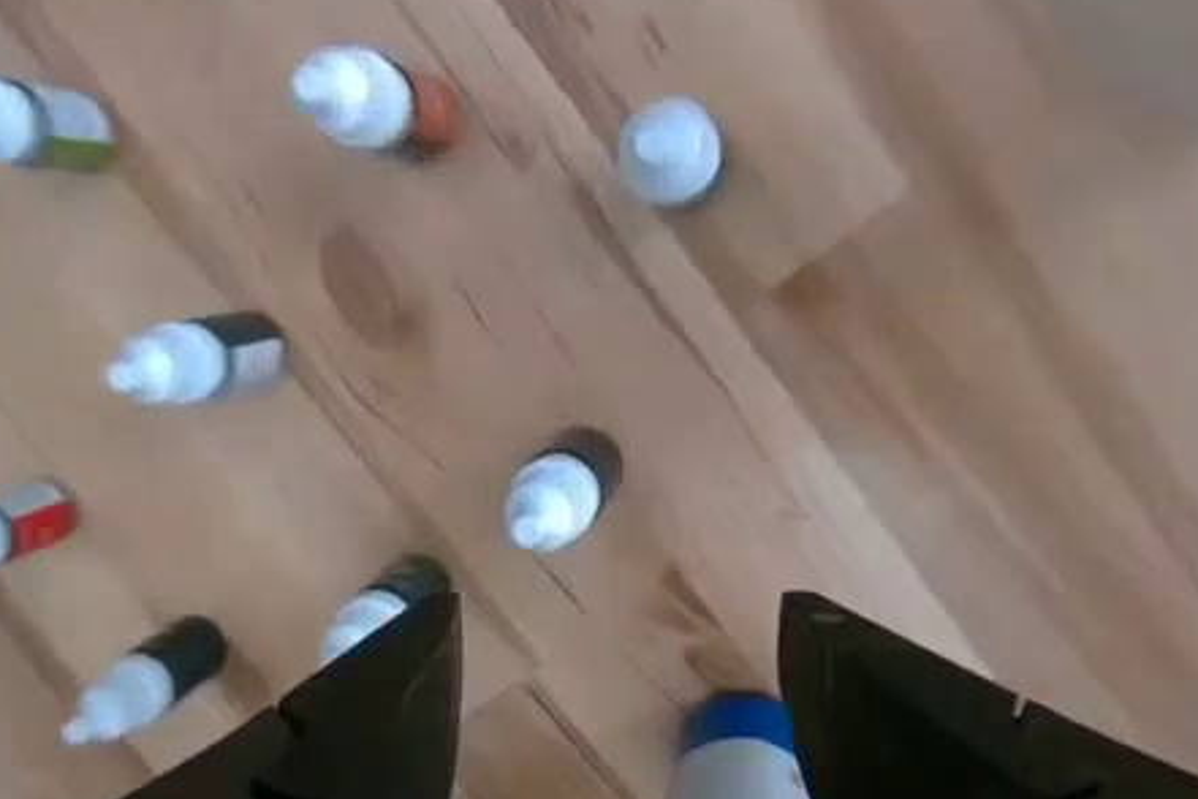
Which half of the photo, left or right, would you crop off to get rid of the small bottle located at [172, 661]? left
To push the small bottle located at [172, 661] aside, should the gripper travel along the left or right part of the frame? left
